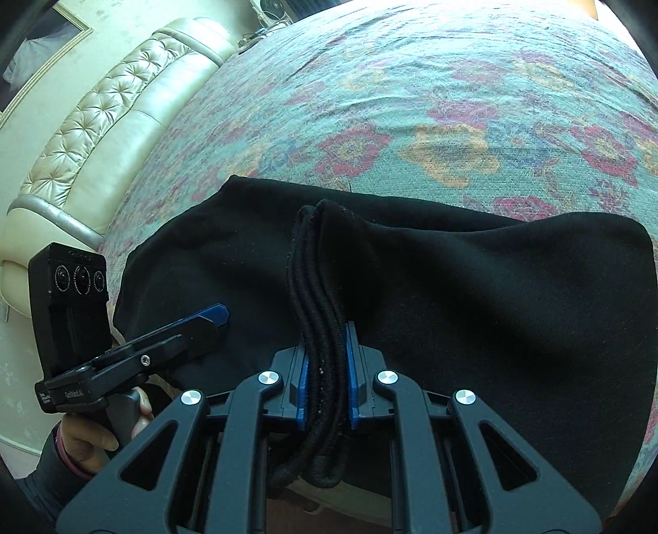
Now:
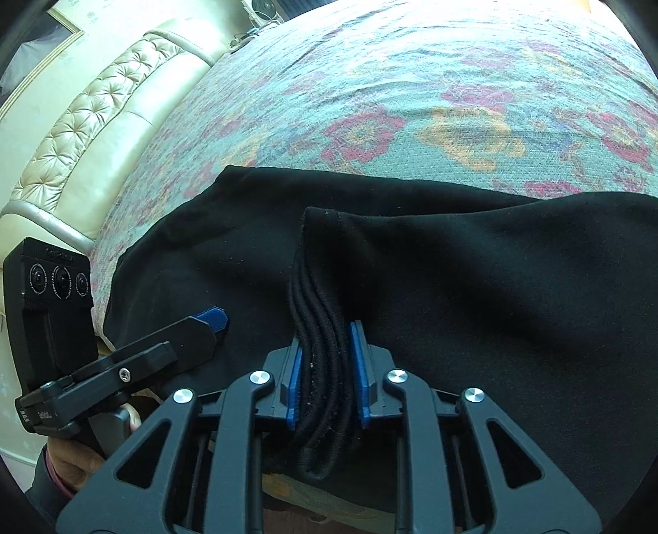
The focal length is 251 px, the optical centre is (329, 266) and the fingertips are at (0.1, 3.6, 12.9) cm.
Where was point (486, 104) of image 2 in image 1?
[468, 121]
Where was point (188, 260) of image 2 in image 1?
[195, 259]
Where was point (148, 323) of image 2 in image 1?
[158, 316]
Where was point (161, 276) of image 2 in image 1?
[171, 273]
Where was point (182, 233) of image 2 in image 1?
[190, 235]
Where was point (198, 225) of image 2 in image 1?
[204, 228]
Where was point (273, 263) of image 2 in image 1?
[271, 267]
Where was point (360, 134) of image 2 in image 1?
[350, 150]
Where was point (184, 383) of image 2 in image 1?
[192, 371]
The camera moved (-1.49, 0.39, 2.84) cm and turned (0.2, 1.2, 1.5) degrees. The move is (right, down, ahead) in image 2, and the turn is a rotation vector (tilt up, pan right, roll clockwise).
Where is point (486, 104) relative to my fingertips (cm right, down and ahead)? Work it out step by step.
Same point in image 1: (468, 121)
Lens distortion: too large to triangulate
Depth by eye ≈ 15.2 cm
Right of the camera ≈ 13.7 cm
Down from the camera ≈ -14.2 cm
From the fingertips = (right, down, depth) - fingertips = (13.7, -14.2, 15.2) - (0.1, 3.6, 12.9) = (13.6, -17.8, 2.3) cm
Would the fingertips close on that exact spot? no
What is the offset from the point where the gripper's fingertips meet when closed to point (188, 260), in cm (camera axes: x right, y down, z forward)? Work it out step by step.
Same point in image 1: (195, 259)
Lens distortion: too large to triangulate
Depth by eye ≈ 21.7 cm
Right of the camera ≈ -13.7 cm
Down from the camera ≈ -0.7 cm
From the fingertips = (right, down, depth) - fingertips = (-13.7, -0.7, 21.7) - (0.1, 3.6, 12.9) = (-13.8, -4.3, 8.8) cm
Would the fingertips close on that exact spot? no
